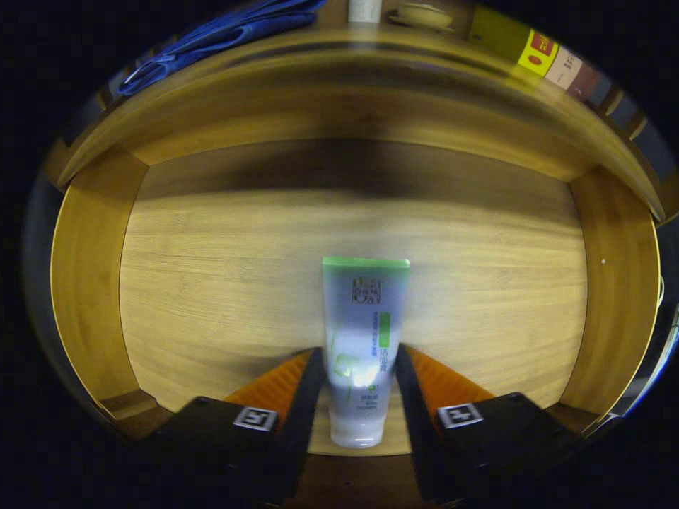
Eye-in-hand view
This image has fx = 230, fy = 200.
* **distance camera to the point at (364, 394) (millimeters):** 117
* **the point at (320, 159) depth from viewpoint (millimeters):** 152
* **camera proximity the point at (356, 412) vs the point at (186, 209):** point at (356, 412)
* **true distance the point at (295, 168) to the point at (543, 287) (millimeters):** 223
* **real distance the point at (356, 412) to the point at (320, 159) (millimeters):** 199
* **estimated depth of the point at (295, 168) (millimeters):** 153
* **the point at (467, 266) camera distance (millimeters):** 141
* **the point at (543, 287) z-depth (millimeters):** 134
